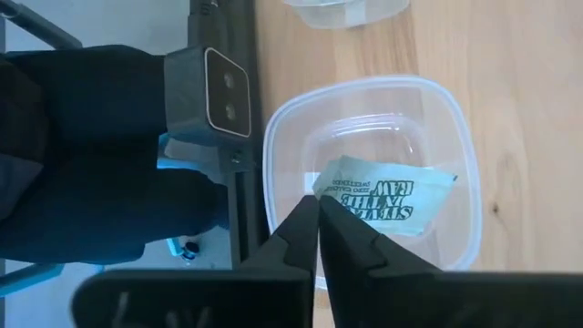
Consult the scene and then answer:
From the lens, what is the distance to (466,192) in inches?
5.83

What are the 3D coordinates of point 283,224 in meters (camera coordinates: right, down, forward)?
(-0.002, 0.016, 0.079)

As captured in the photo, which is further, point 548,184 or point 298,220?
point 548,184

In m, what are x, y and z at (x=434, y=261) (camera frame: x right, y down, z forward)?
(0.073, 0.050, 0.150)

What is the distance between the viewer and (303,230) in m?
0.075

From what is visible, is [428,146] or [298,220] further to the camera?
[428,146]

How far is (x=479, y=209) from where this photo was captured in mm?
146

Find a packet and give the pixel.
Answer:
(387, 198)

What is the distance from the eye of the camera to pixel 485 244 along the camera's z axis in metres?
0.145

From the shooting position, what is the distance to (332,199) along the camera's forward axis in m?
0.097

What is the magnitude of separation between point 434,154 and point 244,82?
0.111m

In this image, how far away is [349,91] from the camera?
0.163 m

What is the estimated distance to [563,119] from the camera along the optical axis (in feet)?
0.460

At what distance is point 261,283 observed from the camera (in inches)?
1.36

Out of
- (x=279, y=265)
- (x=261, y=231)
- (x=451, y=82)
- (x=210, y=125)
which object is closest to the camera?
(x=279, y=265)

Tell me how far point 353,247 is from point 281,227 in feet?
0.065

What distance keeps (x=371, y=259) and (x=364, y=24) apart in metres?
0.151

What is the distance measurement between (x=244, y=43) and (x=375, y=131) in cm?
9.8
